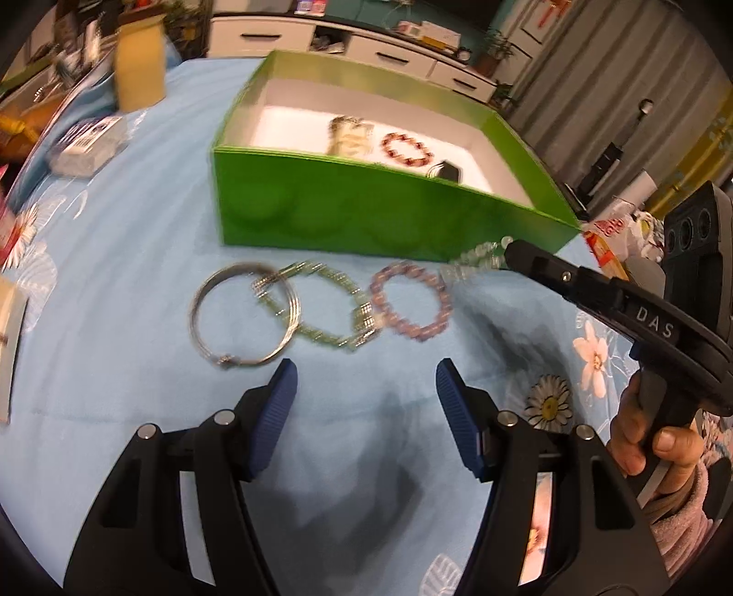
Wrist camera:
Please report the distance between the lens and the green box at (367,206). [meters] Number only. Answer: 0.148
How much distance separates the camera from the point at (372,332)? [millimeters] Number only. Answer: 161
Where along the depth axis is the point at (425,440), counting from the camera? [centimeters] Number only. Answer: 14.0
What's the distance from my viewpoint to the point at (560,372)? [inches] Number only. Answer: 7.9
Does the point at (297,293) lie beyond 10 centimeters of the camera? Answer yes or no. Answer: yes
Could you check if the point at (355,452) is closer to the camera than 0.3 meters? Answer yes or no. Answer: yes
